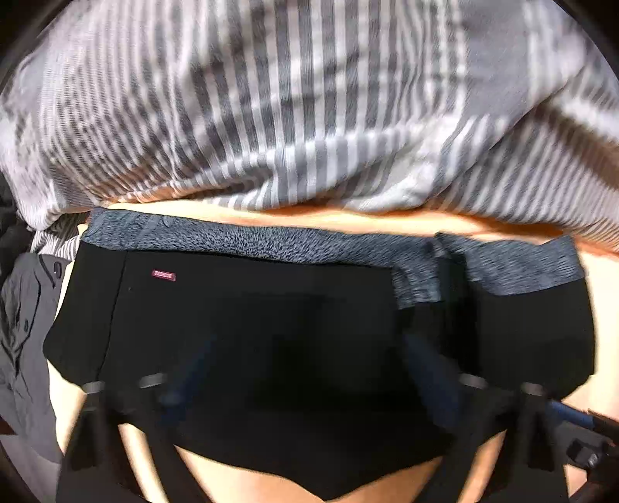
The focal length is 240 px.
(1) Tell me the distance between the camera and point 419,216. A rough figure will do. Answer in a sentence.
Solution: It's 0.19 m away.
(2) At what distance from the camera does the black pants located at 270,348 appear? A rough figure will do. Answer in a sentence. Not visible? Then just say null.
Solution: It's about 0.17 m away.
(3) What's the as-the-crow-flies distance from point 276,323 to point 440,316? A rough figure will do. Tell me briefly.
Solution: Looks like 0.13 m.
